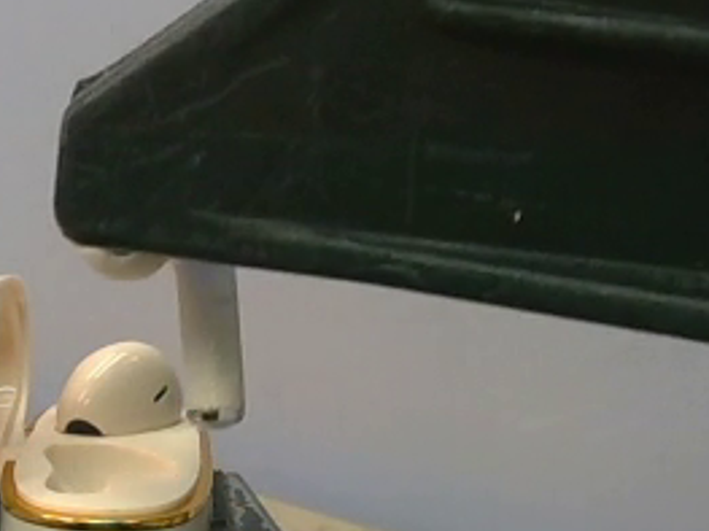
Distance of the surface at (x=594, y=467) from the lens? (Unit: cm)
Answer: Depth: 72.6cm.
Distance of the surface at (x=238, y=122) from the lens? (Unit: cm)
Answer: Depth: 9.1cm.
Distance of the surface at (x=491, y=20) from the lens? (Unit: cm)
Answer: Depth: 9.1cm.
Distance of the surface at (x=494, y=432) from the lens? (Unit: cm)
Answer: Depth: 74.5cm.
